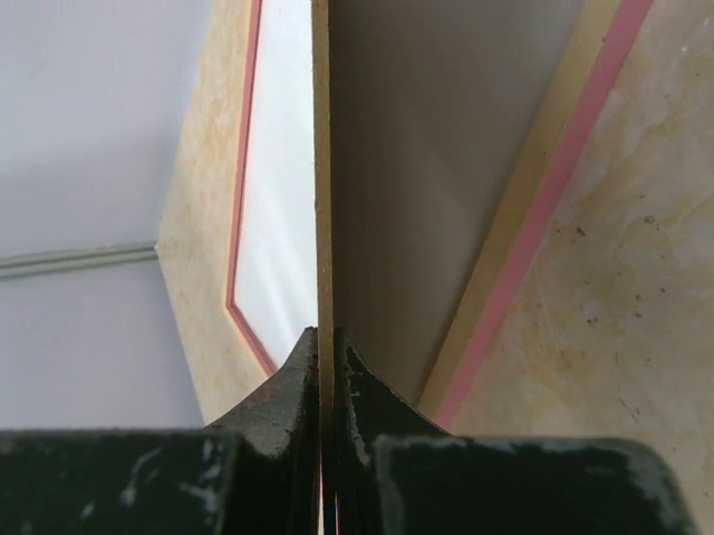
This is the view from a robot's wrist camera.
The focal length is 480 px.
- depth to the spot at pixel x=454, y=386: 29.8 centimeters
- true distance the spot at pixel x=67, y=326 to the spot at pixel x=199, y=293: 31.5 centimeters
- farther from viewpoint the spot at pixel x=695, y=285 vs the spot at pixel x=517, y=376: the spot at pixel x=517, y=376
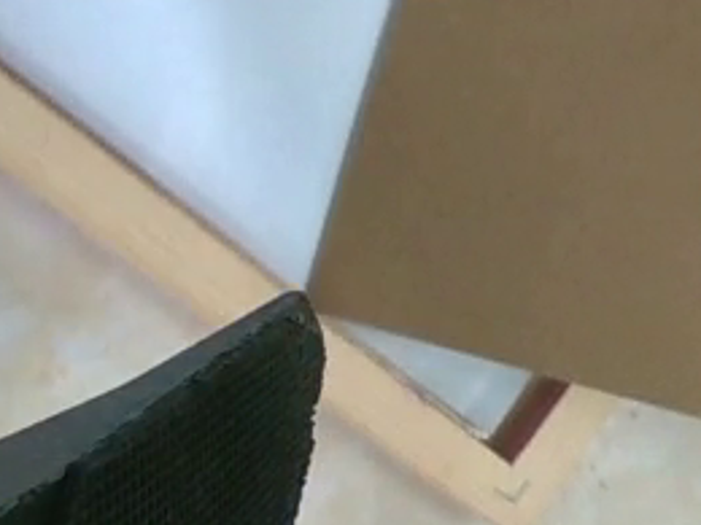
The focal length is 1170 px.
- depth to the spot at pixel x=233, y=14: 29.4 centimeters
- true distance the spot at pixel x=400, y=434 to the spot at pixel x=233, y=14: 11.3 centimeters
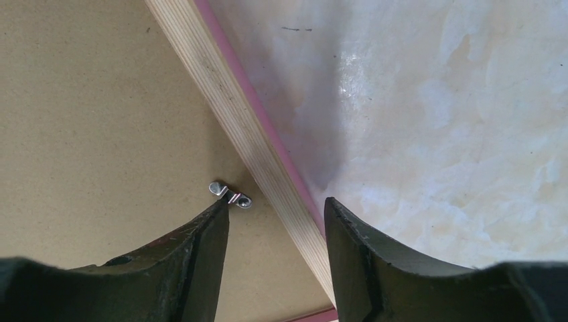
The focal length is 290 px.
- depth to the spot at pixel x=435, y=202: 16.4 centimeters
- true distance the spot at pixel x=42, y=141 to the spot at pixel x=313, y=234: 14.3 centimeters
